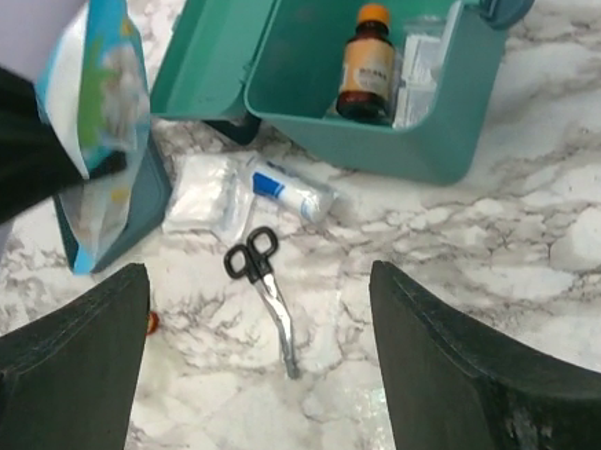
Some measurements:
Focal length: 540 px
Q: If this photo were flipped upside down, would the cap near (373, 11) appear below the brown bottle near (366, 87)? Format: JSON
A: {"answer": "yes"}
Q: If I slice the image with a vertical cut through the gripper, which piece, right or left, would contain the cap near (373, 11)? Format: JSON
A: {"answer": "right"}
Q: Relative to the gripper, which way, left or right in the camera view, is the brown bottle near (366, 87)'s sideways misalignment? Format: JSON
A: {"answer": "right"}
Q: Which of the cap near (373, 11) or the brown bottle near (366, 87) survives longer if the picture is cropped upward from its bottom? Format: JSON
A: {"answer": "the cap"}
